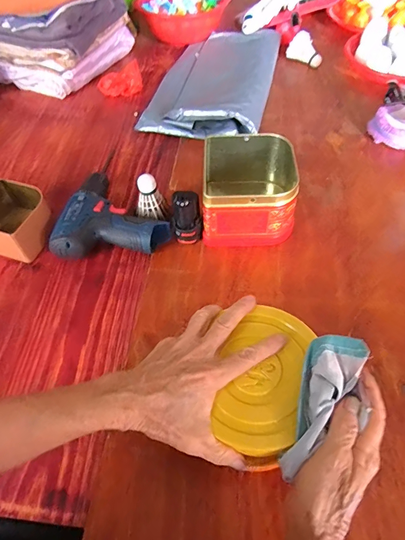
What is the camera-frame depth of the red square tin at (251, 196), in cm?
55.8
